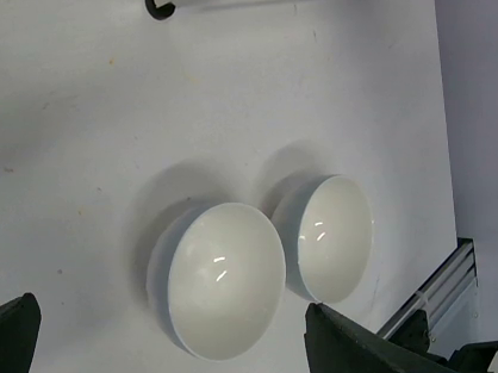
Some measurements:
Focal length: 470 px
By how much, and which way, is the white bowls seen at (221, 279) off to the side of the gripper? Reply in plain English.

The lateral shift required before the jaws line up with the white bowls seen at (221, 279) is 0.031 m right.

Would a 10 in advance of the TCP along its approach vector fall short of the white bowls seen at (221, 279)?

no

